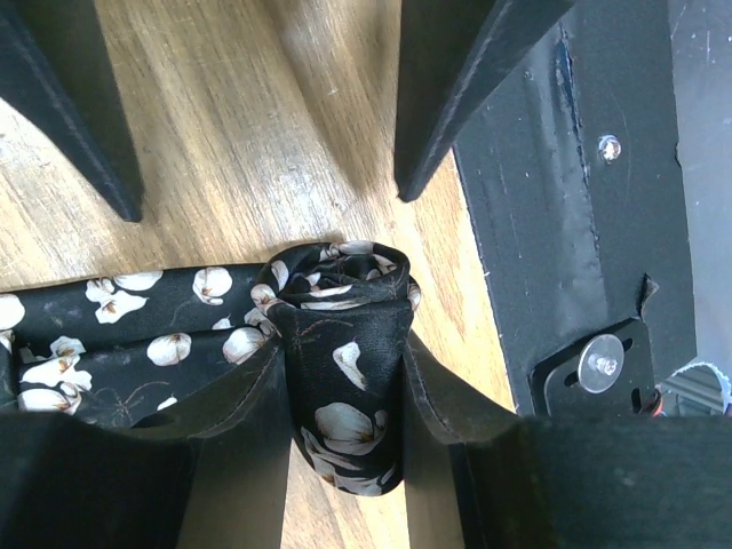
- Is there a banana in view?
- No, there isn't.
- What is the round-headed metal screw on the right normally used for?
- It is normally used to fasten parts together.
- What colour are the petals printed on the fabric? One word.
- White
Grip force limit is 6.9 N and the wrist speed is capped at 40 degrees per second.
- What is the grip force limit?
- The grip force limit is 6.9 N.
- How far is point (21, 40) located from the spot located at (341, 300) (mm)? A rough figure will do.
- 77 mm
